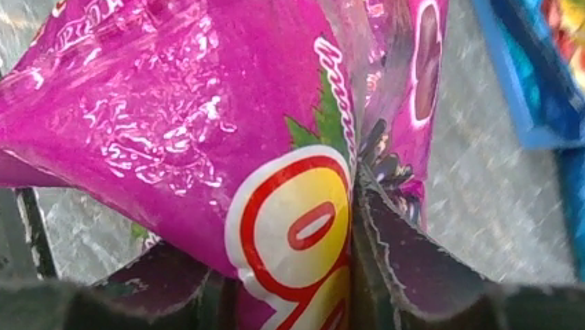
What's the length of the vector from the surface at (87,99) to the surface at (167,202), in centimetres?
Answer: 1.8 cm.
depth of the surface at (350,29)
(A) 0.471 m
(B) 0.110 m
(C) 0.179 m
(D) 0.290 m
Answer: (B) 0.110 m
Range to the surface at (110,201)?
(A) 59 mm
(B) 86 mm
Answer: (B) 86 mm
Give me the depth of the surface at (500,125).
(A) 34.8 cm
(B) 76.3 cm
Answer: (A) 34.8 cm
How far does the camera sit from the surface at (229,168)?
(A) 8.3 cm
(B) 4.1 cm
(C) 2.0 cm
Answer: (A) 8.3 cm
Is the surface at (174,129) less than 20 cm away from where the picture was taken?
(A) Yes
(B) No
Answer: (A) Yes
